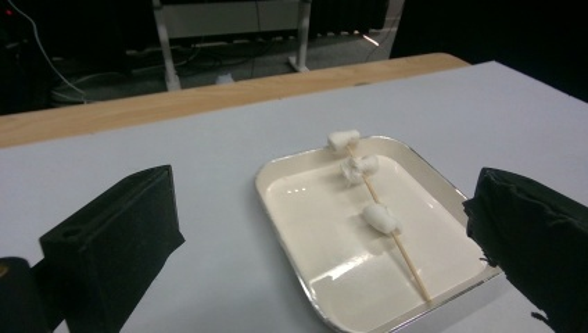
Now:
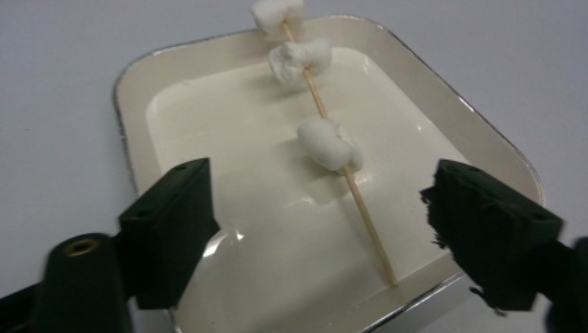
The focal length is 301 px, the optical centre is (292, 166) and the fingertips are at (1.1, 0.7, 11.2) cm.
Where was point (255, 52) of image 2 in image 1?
[326, 159]
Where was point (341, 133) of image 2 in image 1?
[389, 211]
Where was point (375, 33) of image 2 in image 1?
[401, 148]
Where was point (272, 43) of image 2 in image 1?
[337, 155]
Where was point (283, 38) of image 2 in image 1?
[345, 153]
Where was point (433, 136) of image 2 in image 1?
[442, 213]
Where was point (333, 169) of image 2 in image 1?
[386, 233]
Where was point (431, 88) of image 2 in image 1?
[439, 184]
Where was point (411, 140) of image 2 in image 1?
[428, 215]
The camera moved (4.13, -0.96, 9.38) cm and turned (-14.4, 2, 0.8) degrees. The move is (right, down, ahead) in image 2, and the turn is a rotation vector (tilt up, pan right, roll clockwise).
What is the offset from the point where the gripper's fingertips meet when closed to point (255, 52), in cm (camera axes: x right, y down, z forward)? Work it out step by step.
In image 1: (326, 159)
Lens distortion: small
Corrected for the turn = (326, 159) rotated by (14.4, -2, -0.8) degrees = (316, 81)
Shift in x = 316 − 255 = 61 px
Pixels from centre = 316 − 292 = 24 px
Depth = (focal length × move right − pixels from centre × move ahead) / shift = (301 × 4.13 − 24 × 9.38) / 61 = (1243.13 − 225.12) / 61 = 1018.01 / 61 = 16.7 cm
Right of the camera = (x − centre x) × depth / focal length = (255 − 292) × 16.7 / 301 = -2.1 cm
Down from the camera = (y − centre y) × depth / focal length = (52 − 166) × 16.7 / 301 = -6.3 cm
From the fingertips = (right, down, depth) − fingertips = (-2.1, -6.3, 16.7) − (1.1, 0.7, 11.2) = (-3.2, -7.0, 5.5) cm
Between the fingers? no
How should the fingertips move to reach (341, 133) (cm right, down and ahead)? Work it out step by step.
In image 1: (389, 211)
Lens distortion: small
Corrected for the turn = (389, 211) rotated by (14.4, -2, -0.8) degrees = (377, 134)
Shift in x = 377 − 341 = 36 px
Pixels from centre = 377 − 292 = 85 px
Depth = (focal length × move right − pixels from centre × move ahead) / shift = (301 × 4.13 − 85 × 9.38) / 36 = (1243.13 − 797.3) / 36 = 445.83 / 36 = 12.4 cm
Right of the camera = (x − centre x) × depth / focal length = (341 − 292) × 12.4 / 301 = 2.0 cm
Down from the camera = (y − centre y) × depth / focal length = (133 − 166) × 12.4 / 301 = -1.4 cm
From the fingertips = (right, down, depth) − fingertips = (2.0, -1.4, 12.4) − (1.1, 0.7, 11.2) = (0.9, -2.1, 1.2) cm
Between the fingers? no
